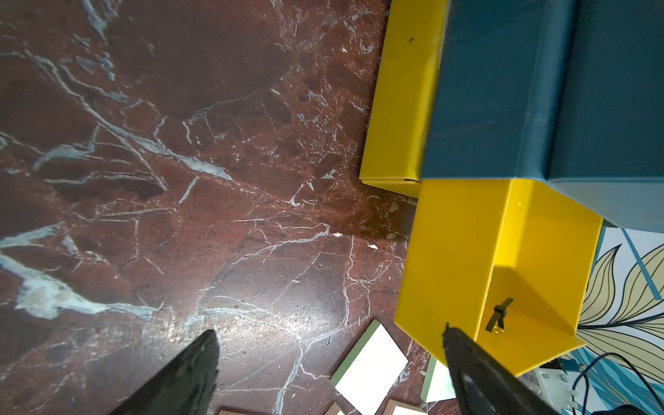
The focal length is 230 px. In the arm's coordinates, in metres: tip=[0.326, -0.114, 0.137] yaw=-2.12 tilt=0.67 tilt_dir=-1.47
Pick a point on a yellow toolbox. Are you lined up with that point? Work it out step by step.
Yellow toolbox: at (473, 231)
Where the gripper would land if it went straight down: (255, 260)
Offset right in the image: about 0.092 m
Offset up in the image: about 0.034 m
Image right, in the arm's axes = (cos(yaw), sin(yaw)) = (cos(-2.12), sin(-2.12)) = (-0.522, -0.853)
Image up, in the arm's axes = (-sin(yaw), cos(yaw)) = (0.853, -0.522)
Move = offset right * image right + offset up * image up = 0.092 * (-0.522, -0.853) + 0.034 * (0.853, -0.522) = (-0.019, -0.096) m
New position = tip + move = (0.326, -0.114) + (-0.019, -0.096) = (0.307, -0.210) m
Length of the move = sqrt((-0.019)^2 + (-0.096)^2) = 0.098 m
Lined up (within 0.02 m)? 0.098 >= 0.02, so no
